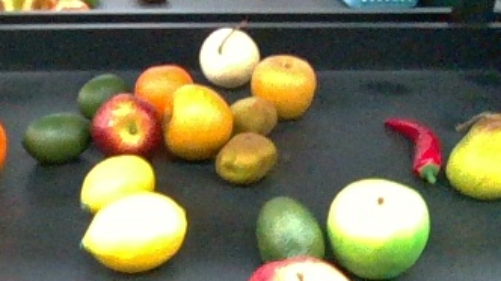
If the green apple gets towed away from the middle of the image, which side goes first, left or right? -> Right
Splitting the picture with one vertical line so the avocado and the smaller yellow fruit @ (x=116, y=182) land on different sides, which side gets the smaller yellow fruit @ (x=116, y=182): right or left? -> Left
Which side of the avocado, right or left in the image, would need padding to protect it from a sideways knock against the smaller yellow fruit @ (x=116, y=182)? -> Left
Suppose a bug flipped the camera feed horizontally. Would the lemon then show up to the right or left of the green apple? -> Right
